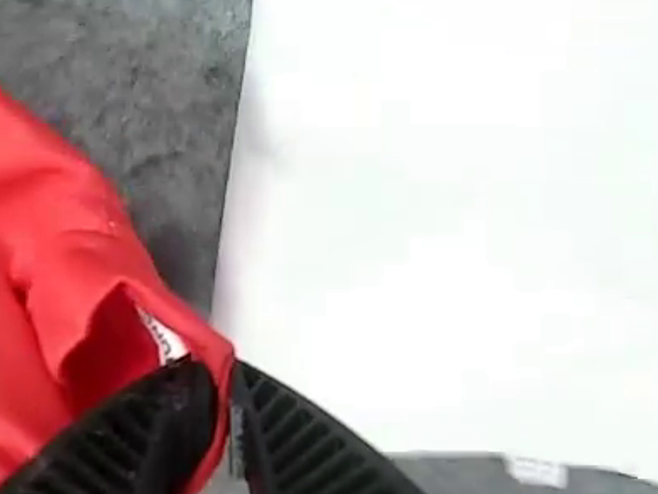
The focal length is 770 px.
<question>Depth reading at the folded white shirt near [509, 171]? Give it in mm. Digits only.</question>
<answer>191</answer>
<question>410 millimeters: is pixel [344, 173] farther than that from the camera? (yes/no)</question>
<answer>no</answer>
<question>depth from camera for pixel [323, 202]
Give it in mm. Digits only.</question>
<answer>187</answer>
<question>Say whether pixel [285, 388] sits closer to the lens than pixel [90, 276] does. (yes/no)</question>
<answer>yes</answer>
